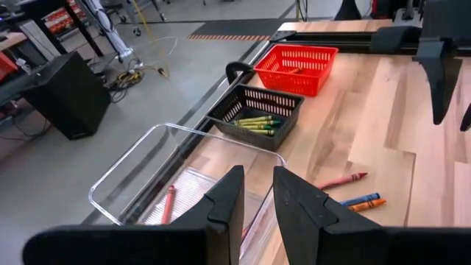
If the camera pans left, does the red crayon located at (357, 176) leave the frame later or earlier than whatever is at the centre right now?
Earlier.
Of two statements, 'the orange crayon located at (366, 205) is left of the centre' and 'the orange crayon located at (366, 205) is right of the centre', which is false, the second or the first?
The first.
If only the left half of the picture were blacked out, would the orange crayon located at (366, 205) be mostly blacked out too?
No.
